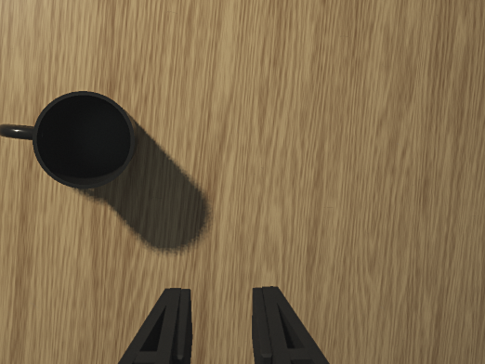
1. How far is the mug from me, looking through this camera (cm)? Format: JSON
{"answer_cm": 39.5}
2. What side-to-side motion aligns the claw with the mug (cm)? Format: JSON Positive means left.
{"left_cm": 13.3}
